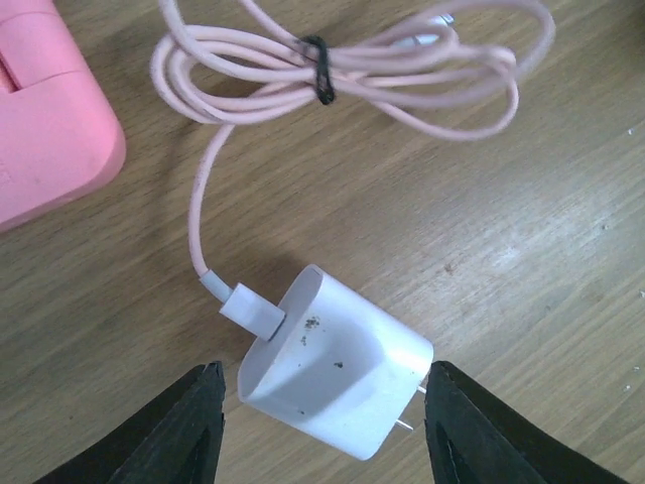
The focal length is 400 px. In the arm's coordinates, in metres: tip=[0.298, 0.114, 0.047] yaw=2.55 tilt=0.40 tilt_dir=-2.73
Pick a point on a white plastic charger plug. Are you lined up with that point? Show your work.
White plastic charger plug: at (334, 373)
Going straight down, the gripper lands at: (314, 369)
Error right in the picture: about 0.006 m
Error up in the picture: about -0.001 m
Picture right, in the arm's axes = (cos(yaw), sin(yaw)) = (cos(2.55), sin(2.55)) = (-0.830, 0.558)
Picture up, in the arm's axes = (-sin(yaw), cos(yaw)) = (-0.558, -0.830)
Move = error right * picture right + error up * picture up = 0.006 * (-0.830, 0.558) + (-0.001) * (-0.558, -0.830) = (-0.004, 0.004) m
Target = tip + move = (0.298, 0.114) + (-0.004, 0.004) = (0.294, 0.118) m
Distance to move = sqrt((-0.004)^2 + 0.004^2) = 0.006 m
Lined up (within 0.02 m)? 0.006 < 0.02, so yes
